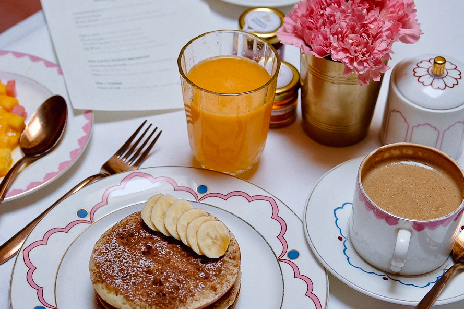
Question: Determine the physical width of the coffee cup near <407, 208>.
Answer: 8.1 cm

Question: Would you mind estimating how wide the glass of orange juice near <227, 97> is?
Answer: 7.8 cm

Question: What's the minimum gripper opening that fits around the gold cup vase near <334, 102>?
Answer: 7.7 cm

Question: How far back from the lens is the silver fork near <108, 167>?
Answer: 66.2 cm

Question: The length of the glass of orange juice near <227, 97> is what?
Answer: 12.2 cm

